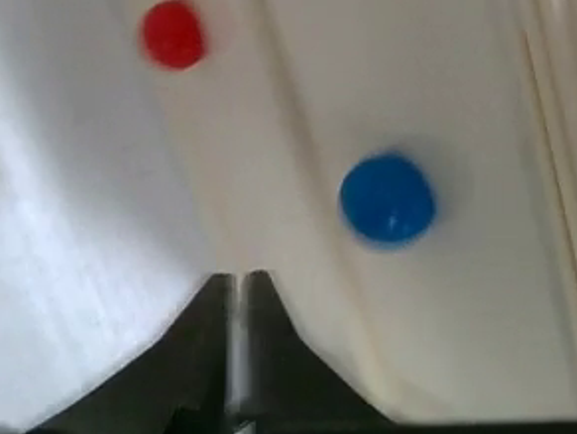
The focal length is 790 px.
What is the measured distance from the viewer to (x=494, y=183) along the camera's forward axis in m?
0.132

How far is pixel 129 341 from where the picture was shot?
0.862ft

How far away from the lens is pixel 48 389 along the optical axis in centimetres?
25.1

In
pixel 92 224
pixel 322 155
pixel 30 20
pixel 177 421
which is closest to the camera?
pixel 177 421

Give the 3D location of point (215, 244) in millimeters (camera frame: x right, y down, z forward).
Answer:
(-25, 9, 269)

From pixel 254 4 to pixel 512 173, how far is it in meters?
0.073

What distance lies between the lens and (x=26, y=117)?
23.2 centimetres

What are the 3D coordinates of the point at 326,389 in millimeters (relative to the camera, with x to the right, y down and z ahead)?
(4, 19, 90)

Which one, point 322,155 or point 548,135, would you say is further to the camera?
point 322,155

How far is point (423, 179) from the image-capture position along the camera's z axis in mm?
149

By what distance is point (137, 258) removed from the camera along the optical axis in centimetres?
25.9

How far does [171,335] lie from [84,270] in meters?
0.149

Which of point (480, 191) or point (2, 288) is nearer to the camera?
point (480, 191)

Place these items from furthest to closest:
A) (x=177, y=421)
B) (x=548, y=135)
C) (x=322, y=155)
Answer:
(x=322, y=155) > (x=548, y=135) > (x=177, y=421)

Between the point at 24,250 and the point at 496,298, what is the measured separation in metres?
0.151

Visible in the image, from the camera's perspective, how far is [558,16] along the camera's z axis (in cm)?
10.4

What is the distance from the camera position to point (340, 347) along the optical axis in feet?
0.722

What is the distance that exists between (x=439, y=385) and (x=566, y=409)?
1.59 inches

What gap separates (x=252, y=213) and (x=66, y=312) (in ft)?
0.234

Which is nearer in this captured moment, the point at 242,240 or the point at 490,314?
the point at 490,314

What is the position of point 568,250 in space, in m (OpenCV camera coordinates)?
(0.044, 0.005, 0.124)

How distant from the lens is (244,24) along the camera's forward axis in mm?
178
